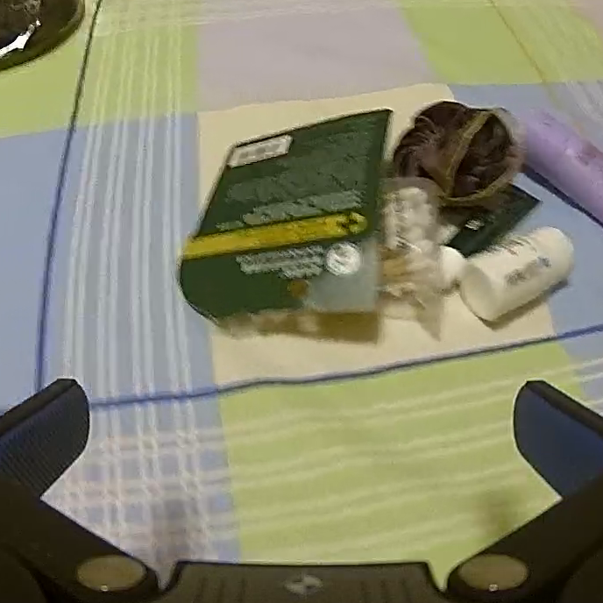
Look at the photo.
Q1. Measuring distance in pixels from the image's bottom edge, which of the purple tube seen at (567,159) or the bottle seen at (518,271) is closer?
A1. the bottle

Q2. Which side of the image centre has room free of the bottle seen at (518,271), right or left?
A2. left

